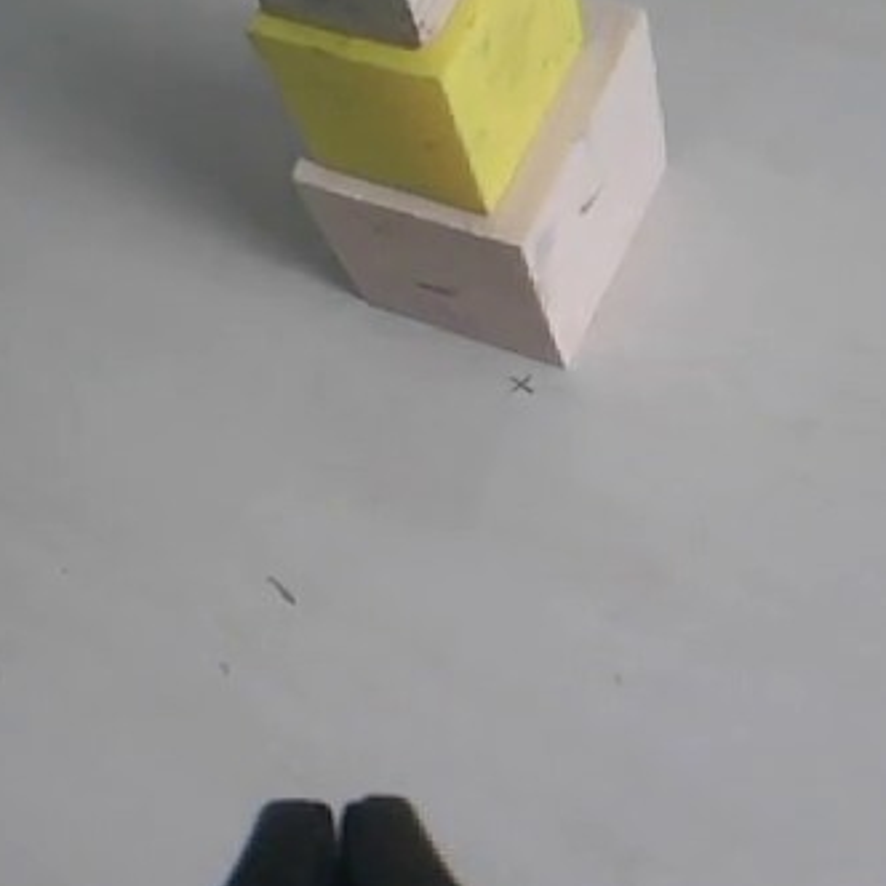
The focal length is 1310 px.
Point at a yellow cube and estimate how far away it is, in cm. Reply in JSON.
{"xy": [436, 118], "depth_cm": 33.8}
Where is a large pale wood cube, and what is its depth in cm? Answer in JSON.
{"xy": [519, 276], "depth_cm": 38.7}
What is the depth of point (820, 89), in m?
0.439
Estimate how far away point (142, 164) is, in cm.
53.2
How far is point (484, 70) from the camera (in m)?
0.336
